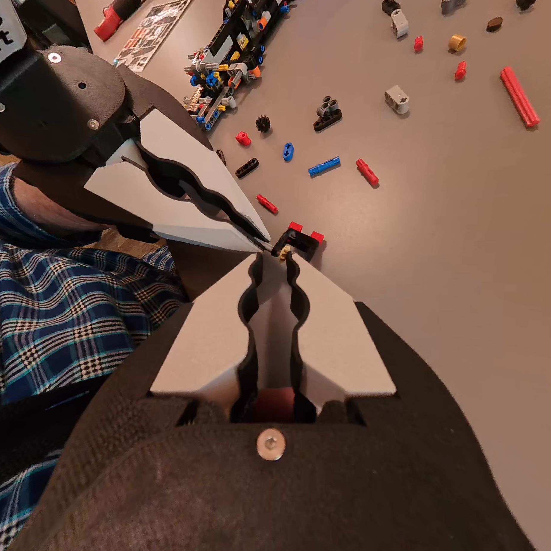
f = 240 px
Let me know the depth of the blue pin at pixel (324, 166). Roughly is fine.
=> 18 cm.
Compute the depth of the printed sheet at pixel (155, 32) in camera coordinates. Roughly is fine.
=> 44 cm.
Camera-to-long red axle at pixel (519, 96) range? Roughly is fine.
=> 14 cm.
